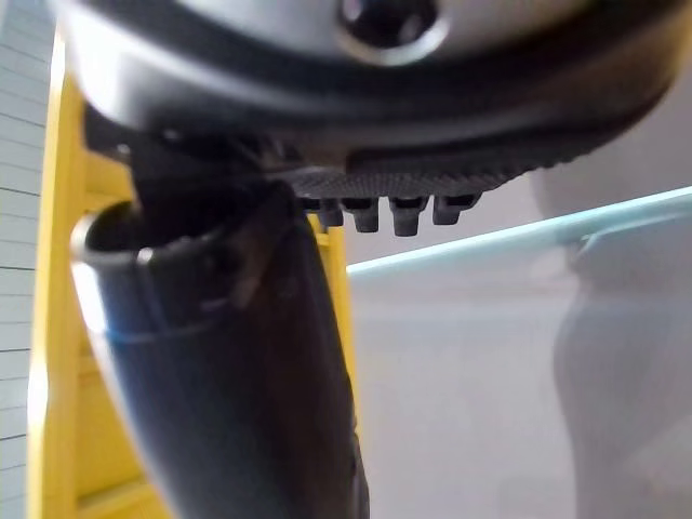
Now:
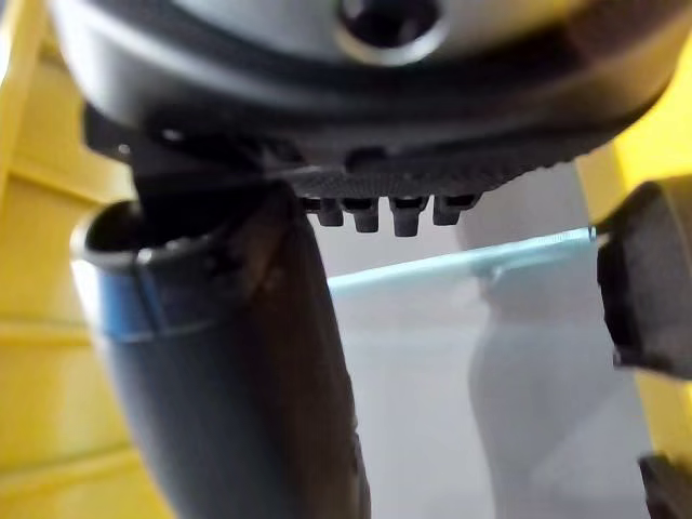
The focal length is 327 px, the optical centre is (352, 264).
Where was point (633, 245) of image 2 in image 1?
out of view
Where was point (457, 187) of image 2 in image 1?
on the gripper
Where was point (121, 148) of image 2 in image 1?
on the gripper
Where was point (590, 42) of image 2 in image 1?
on the gripper
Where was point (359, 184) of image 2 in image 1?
on the gripper
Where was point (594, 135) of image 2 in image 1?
on the gripper
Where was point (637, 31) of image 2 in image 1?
on the gripper
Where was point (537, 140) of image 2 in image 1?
on the gripper
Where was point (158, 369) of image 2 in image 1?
on the gripper
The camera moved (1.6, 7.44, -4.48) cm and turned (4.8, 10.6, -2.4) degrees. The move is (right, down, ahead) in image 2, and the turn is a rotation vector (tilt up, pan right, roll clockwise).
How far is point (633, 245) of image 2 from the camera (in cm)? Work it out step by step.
In image 1: out of view, so can't triangulate
Depth ≈ 9.0 cm
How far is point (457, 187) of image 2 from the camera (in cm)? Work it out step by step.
In image 1: it moves with the camera, so can't triangulate
Depth ≈ 6.8 cm
